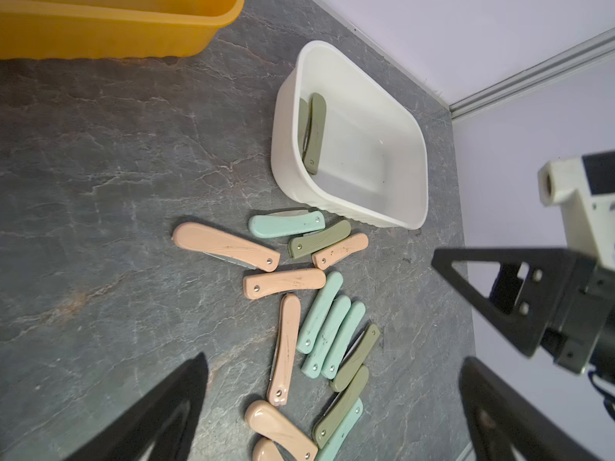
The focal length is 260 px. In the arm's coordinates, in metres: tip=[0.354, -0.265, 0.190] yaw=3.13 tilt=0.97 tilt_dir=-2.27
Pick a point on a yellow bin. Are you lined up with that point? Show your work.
Yellow bin: pixel (69, 37)
Going straight down, the gripper lands at: (186, 327)
Error right in the picture ≈ -0.096 m
Error up in the picture ≈ 0.170 m
Picture right, in the arm's axes = (cos(yaw), sin(yaw)) = (cos(3.13), sin(3.13)) = (-1.000, 0.012)
Picture up, in the arm's axes = (-sin(yaw), cos(yaw)) = (-0.012, -1.000)
Move = error right · picture right + error up · picture up = -0.096 · (-1.000, 0.012) + 0.170 · (-0.012, -1.000) = (0.094, -0.171) m
New position = tip + move = (0.354, -0.265) + (0.094, -0.171) = (0.448, -0.436) m
Length of the move = √(0.094² + (-0.171)²) = 0.195 m
Lined up (within 0.02 m)? 0.195 ≥ 0.02, so no
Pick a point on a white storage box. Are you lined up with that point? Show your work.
White storage box: pixel (369, 183)
Going straight down, the gripper lands at: (186, 327)
Error right in the picture ≈ 0.238 m
Error up in the picture ≈ 0.179 m
Picture right, in the arm's axes = (cos(yaw), sin(yaw)) = (cos(3.13), sin(3.13)) = (-1.000, 0.012)
Picture up, in the arm's axes = (-sin(yaw), cos(yaw)) = (-0.012, -1.000)
Move = error right · picture right + error up · picture up = 0.238 · (-1.000, 0.012) + 0.179 · (-0.012, -1.000) = (-0.240, -0.176) m
New position = tip + move = (0.354, -0.265) + (-0.240, -0.176) = (0.114, -0.441) m
Length of the move = √((-0.240)² + (-0.176)²) = 0.298 m
Lined up (within 0.02 m)? 0.298 ≥ 0.02, so no
